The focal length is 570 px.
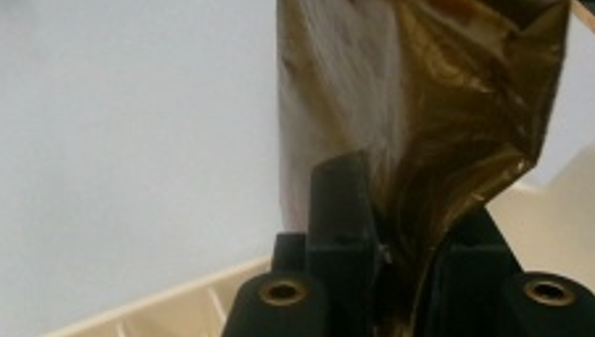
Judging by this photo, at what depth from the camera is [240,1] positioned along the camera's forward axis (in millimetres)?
371

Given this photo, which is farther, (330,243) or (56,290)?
(56,290)

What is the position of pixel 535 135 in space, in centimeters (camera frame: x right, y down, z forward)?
(2.9, -0.4, 6.9)

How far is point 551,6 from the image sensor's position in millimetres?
62

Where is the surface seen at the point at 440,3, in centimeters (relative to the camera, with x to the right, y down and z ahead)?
(1.8, -2.1, 7.2)

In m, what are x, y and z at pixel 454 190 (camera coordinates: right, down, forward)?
(0.021, 0.003, 0.076)

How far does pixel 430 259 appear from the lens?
0.258 ft

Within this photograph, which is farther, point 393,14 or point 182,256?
point 182,256

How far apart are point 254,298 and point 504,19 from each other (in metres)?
0.04

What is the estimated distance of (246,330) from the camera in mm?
66

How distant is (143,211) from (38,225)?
4.6 centimetres

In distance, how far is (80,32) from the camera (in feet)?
1.13

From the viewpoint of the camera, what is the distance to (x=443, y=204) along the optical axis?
3.06 inches

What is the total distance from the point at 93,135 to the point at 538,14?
10.54 inches

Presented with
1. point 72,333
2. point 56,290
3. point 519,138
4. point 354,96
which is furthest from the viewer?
point 56,290

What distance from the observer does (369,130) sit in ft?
0.30

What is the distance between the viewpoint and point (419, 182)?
0.259ft

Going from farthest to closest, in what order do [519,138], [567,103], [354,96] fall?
[567,103] > [354,96] > [519,138]

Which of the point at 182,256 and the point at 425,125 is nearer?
the point at 425,125

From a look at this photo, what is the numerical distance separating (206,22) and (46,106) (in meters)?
0.11

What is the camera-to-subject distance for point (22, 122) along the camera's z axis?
0.30 m

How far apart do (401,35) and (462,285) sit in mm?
34

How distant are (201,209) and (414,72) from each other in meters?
0.21
